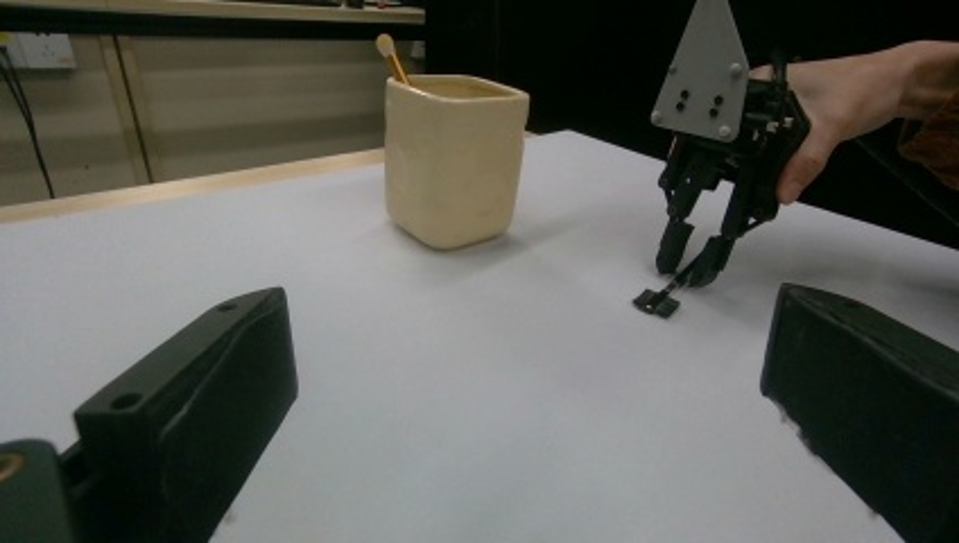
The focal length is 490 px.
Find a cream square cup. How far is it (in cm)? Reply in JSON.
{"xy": [458, 116], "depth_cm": 30.8}
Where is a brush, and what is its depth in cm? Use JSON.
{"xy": [385, 37], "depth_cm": 33.3}
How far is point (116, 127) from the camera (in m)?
1.24
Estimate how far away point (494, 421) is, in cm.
22.8
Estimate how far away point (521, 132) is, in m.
0.35
